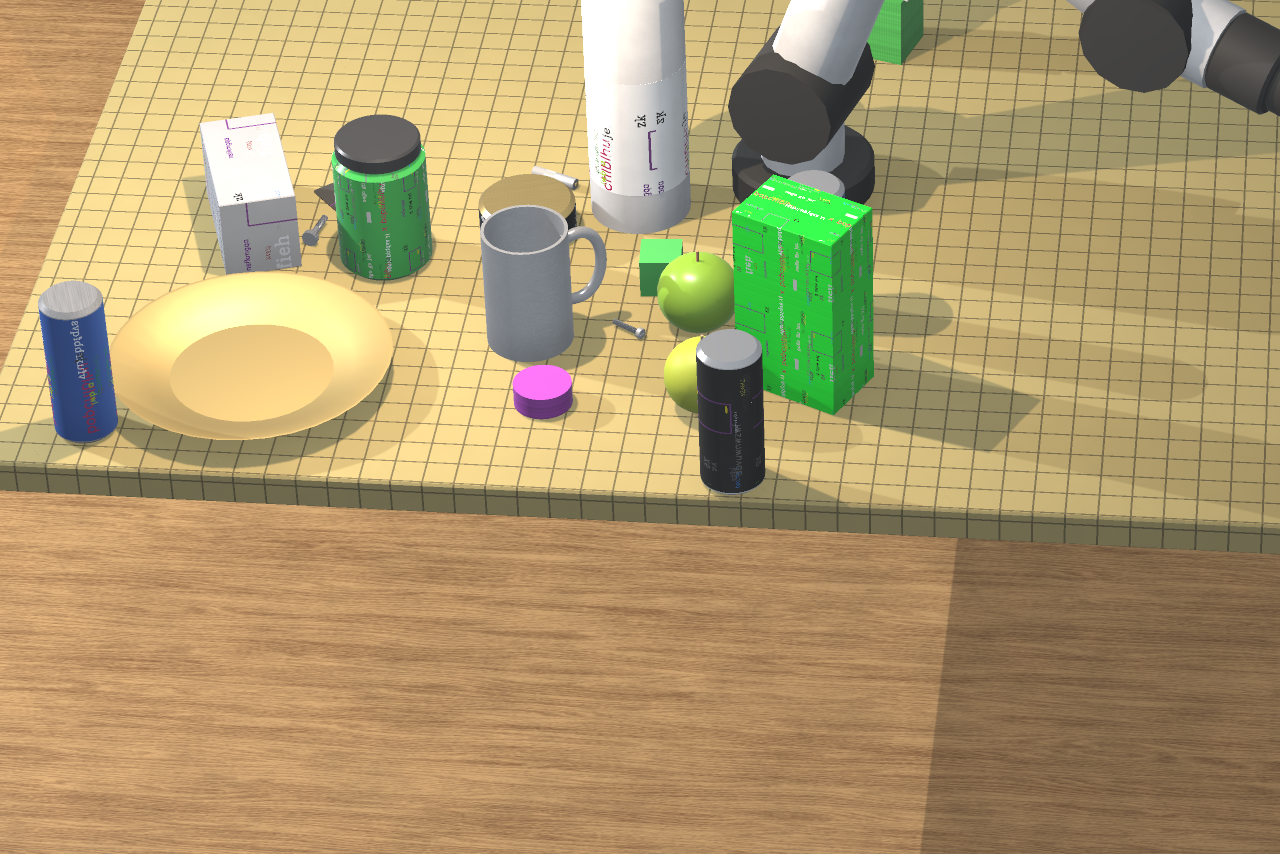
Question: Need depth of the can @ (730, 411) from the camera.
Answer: 386 cm

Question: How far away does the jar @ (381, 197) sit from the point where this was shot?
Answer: 412 cm

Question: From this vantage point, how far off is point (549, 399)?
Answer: 400 cm

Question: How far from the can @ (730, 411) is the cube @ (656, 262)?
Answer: 30 cm

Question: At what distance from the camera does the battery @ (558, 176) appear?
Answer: 428 cm

